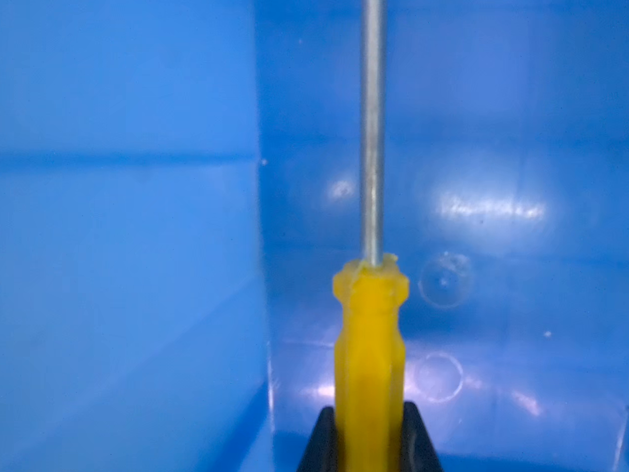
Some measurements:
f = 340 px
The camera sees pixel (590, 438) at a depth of 11 centimetres.
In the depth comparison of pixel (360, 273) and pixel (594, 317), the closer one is pixel (360, 273).
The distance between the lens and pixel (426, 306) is 11 centimetres.
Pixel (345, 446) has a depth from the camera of 8 centimetres.
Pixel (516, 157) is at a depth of 9 centimetres.
